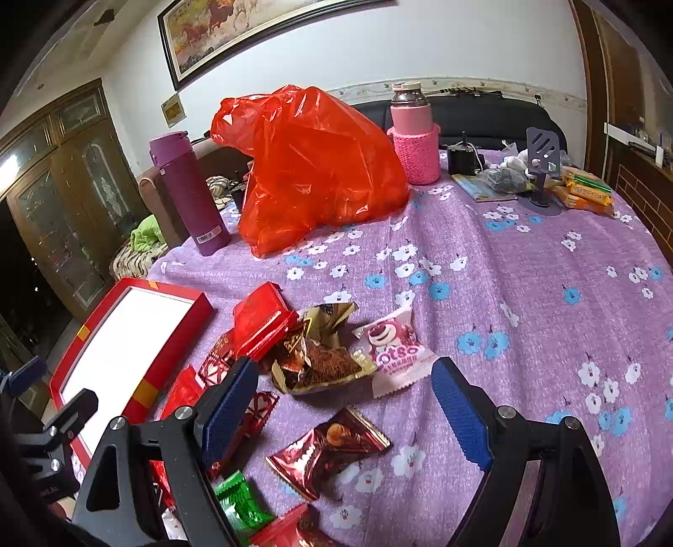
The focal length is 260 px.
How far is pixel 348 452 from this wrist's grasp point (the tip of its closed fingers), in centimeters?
6.3

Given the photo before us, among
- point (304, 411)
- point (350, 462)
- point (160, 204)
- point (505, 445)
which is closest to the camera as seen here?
point (505, 445)

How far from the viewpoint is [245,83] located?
1.357 meters

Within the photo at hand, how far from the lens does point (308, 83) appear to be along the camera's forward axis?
4.289 feet

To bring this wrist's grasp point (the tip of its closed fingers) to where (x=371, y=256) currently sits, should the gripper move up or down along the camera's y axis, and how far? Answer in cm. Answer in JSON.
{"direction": "up", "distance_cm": 7.4}

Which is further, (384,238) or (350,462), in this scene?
(384,238)

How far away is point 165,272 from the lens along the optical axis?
353 mm

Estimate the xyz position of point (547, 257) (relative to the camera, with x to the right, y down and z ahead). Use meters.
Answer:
(0.230, -0.037, 0.223)

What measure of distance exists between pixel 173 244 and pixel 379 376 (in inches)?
59.12

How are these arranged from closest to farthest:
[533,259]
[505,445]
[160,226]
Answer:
[505,445], [533,259], [160,226]

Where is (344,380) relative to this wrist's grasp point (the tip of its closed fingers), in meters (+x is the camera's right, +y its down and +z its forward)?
(0.000, 0.021, 0.030)

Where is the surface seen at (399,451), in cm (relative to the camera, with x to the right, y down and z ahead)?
(3.5, 10.2, 13.8)

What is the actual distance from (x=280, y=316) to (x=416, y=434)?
130 millimetres

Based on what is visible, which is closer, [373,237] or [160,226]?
[373,237]

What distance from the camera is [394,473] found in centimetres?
13.0

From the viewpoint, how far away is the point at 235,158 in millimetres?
1422

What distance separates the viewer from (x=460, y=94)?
1.046 meters

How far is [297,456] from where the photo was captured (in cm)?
13.8

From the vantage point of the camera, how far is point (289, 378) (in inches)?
6.49

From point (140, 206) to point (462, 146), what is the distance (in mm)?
3503

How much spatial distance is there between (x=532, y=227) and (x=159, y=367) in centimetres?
46.8

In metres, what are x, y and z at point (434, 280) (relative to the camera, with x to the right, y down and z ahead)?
(0.089, -0.010, 0.243)

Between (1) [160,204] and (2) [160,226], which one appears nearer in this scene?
(1) [160,204]

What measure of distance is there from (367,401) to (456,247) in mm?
193

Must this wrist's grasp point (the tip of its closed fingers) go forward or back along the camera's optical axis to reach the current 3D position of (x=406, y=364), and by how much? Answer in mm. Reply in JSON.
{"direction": "forward", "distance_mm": 41}

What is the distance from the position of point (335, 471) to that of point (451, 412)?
99 millimetres

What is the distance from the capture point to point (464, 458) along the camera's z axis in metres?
0.126
